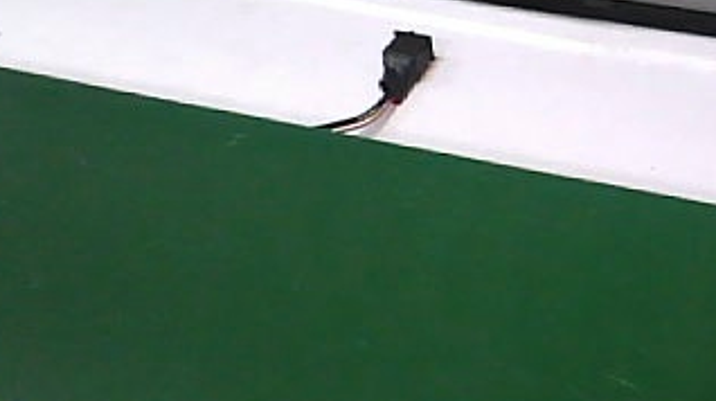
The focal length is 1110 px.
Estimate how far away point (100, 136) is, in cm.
44.5
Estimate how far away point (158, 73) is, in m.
0.581
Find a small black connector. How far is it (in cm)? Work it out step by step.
Location: (408, 52)
Edges: (382, 93), (422, 33)
Span in pixels = √((422 − 382)² + (93 − 33)²) = 72 px
True span ≈ 3.8 cm
Depth = focal length × true span / span in pixels = 1110 × 3.8 / 72 = 58.6 cm
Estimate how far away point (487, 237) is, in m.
0.389
